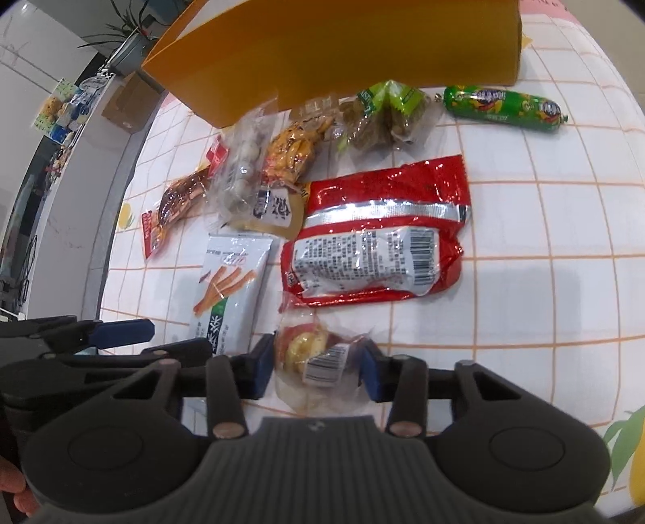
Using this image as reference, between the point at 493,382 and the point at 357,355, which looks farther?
the point at 357,355

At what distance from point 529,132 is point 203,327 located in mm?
269

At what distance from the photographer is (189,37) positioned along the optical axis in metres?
0.159

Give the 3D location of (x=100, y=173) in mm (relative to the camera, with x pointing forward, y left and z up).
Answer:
(1214, 1135, 513)

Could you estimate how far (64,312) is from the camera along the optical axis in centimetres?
104.2

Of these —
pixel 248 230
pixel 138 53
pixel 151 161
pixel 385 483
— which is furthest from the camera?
pixel 138 53

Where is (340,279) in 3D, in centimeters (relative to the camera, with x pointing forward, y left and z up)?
(16.5, -1.2, -0.4)

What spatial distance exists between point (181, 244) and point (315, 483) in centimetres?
25.5

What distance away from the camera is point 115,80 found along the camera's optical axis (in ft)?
3.869

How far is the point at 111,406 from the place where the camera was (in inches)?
2.18

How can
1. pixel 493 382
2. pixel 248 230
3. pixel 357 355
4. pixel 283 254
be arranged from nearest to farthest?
1. pixel 493 382
2. pixel 357 355
3. pixel 283 254
4. pixel 248 230

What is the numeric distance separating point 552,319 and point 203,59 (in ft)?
0.973

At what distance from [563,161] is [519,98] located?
0.050 m

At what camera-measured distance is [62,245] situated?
41.05 inches

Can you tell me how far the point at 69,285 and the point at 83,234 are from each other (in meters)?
0.258

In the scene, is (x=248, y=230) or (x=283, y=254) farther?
(x=248, y=230)

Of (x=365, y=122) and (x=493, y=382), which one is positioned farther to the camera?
(x=365, y=122)

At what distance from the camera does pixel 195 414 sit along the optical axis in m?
0.205

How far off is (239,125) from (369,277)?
16.8cm

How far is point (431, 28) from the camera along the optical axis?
136mm

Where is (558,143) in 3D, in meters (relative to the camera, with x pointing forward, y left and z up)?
(0.141, -0.161, 0.086)

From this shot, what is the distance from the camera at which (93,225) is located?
1.198 meters

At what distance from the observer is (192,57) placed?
0.587ft
